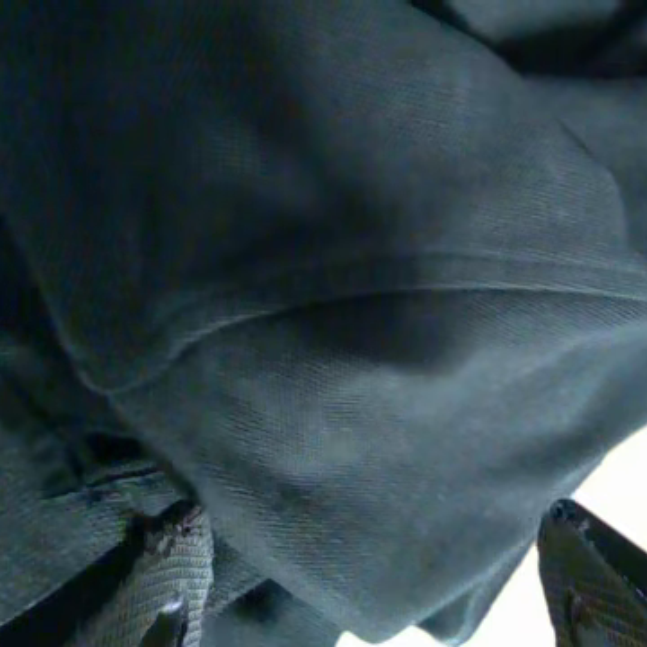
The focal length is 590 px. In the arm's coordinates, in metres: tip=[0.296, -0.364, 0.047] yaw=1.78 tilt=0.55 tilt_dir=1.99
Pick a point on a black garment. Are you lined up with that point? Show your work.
Black garment: pixel (292, 261)
Where the gripper would land: (327, 478)
Gap right in the picture ~ -0.004 m
Gap up in the picture ~ 0.042 m
Picture right, in the arm's axes = (cos(yaw), sin(yaw)) = (cos(1.78), sin(1.78)) = (-0.208, 0.978)
Picture up, in the arm's axes = (-sin(yaw), cos(yaw)) = (-0.978, -0.208)
Move = gap right * picture right + gap up * picture up = -0.004 * (-0.208, 0.978) + 0.042 * (-0.978, -0.208) = (-0.040, -0.013) m
New position = tip + move = (0.296, -0.364) + (-0.040, -0.013) = (0.256, -0.377) m
Length of the move = sqrt((-0.040)**2 + (-0.013)**2) = 0.042 m
Lined up (within 0.02 m)? 0.042 >= 0.02, so no
